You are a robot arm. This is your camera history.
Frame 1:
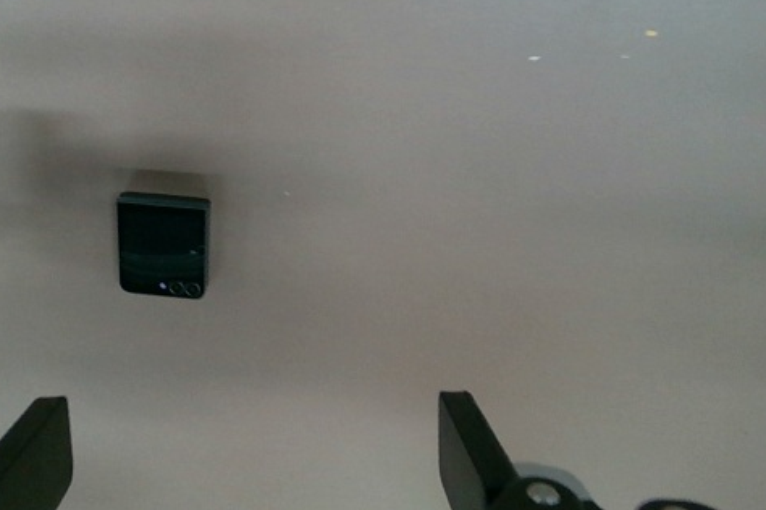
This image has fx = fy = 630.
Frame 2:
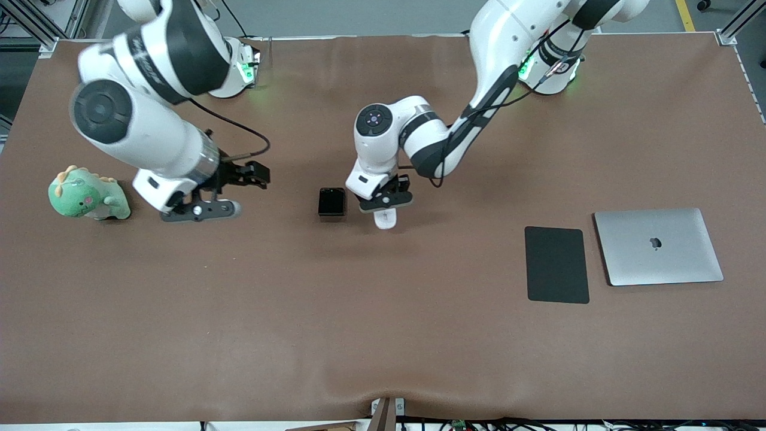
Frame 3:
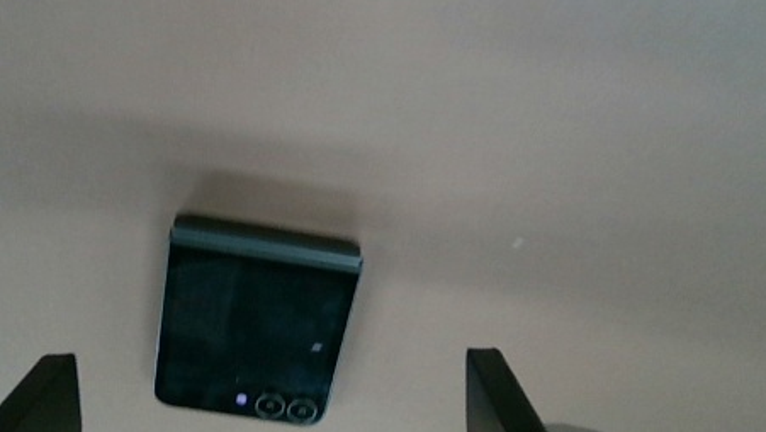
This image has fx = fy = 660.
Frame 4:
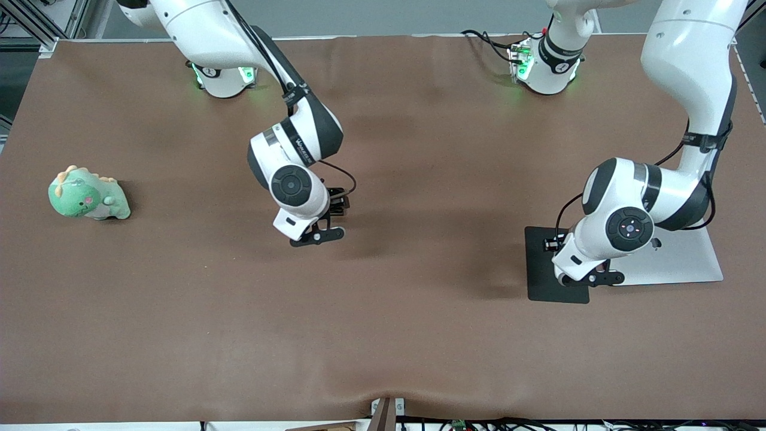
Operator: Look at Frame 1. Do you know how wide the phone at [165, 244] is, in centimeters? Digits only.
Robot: 7.0
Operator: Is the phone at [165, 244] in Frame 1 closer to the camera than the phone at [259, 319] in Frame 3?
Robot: no
